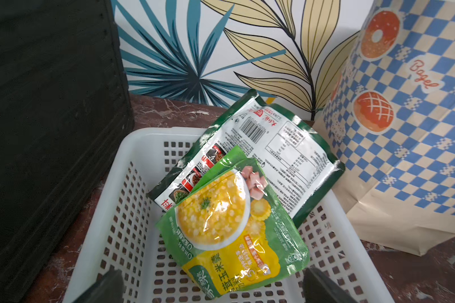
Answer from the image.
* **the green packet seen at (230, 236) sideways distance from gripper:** 0.021 meters to the right
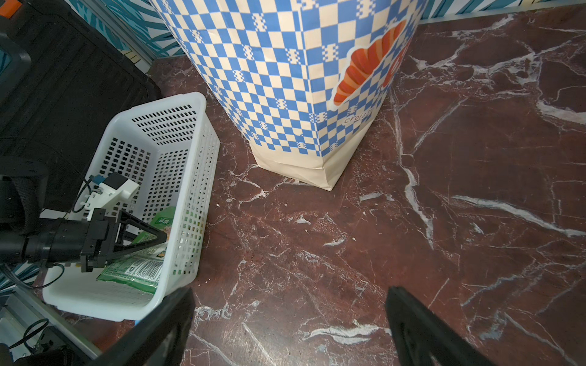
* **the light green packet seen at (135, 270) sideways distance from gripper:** 0.252 meters to the left
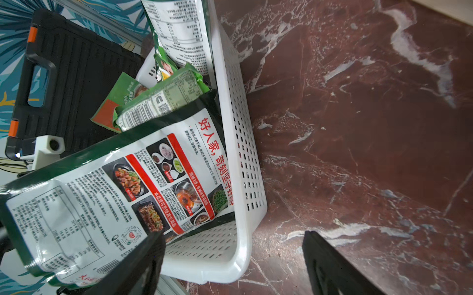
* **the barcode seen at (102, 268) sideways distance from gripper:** 0.142 meters to the left
